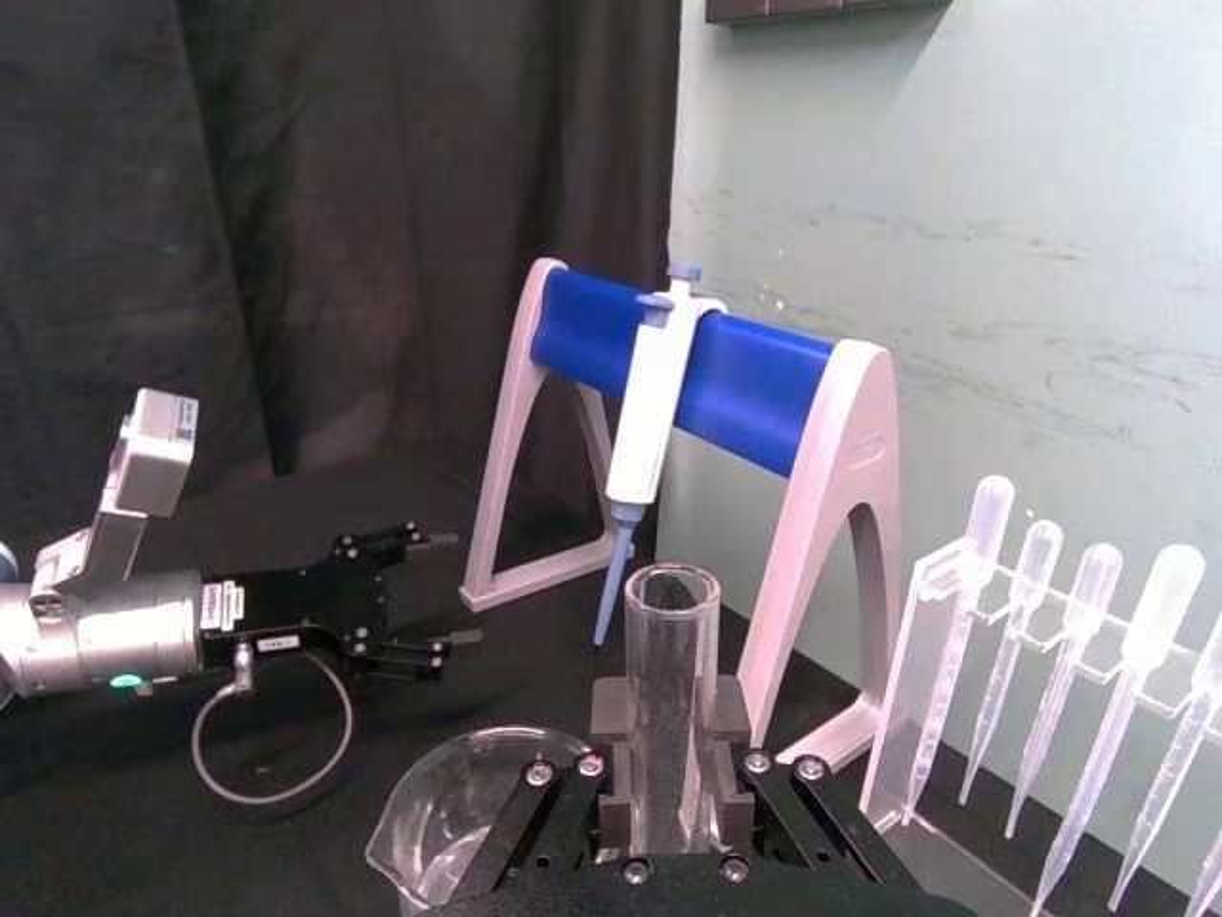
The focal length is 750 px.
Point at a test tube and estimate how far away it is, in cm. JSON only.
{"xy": [676, 797], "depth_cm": 14.2}
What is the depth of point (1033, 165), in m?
0.624
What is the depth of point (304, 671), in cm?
54.3
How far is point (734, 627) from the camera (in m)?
0.615
